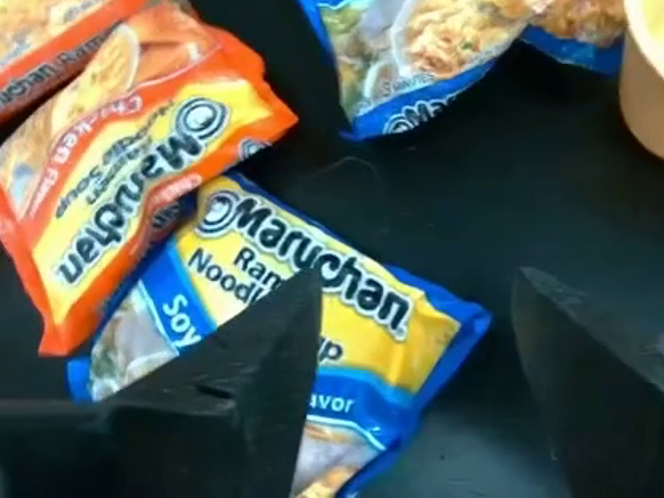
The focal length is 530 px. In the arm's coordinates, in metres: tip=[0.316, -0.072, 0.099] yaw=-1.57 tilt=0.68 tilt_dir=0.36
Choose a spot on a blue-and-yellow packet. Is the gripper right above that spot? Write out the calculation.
Blue-and-yellow packet: at (403, 331)
Spot straight below the gripper: (472, 319)
Gap right in the image ≈ -0.024 m
Gap up in the image ≈ -0.005 m
Image right, in the arm's axes = (cos(yaw), sin(yaw)) = (cos(-1.57), sin(-1.57)) = (0.001, -1.000)
Image up, in the arm's axes = (-sin(yaw), cos(yaw)) = (1.000, 0.001)
Move = gap right * image right + gap up * image up = -0.024 * (0.001, -1.000) + (-0.005) * (1.000, 0.001) = (-0.005, 0.024) m
Goal = tip + move = (0.316, -0.072) + (-0.005, 0.024) = (0.311, -0.048) m
Distance to move = sqrt((-0.005)^2 + 0.024^2) = 0.025 m
Lined up (within 0.02 m)? 0.025 >= 0.02, so no
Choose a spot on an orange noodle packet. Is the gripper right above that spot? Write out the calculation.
Orange noodle packet: at (168, 109)
Spot straight below the gripper: (472, 319)
Gap right in the image ≈ -0.114 m
Gap up in the image ≈ 0.081 m
Image right, in the arm's axes = (cos(yaw), sin(yaw)) = (cos(-1.57), sin(-1.57)) = (0.001, -1.000)
Image up, in the arm's axes = (-sin(yaw), cos(yaw)) = (1.000, 0.001)
Move = gap right * image right + gap up * image up = -0.114 * (0.001, -1.000) + 0.081 * (1.000, 0.001) = (0.081, 0.114) m
Goal = tip + move = (0.316, -0.072) + (0.081, 0.114) = (0.397, 0.042) m
Distance to move = sqrt(0.081^2 + 0.114^2) = 0.140 m
Lined up (within 0.02 m)? 0.140 >= 0.02, so no
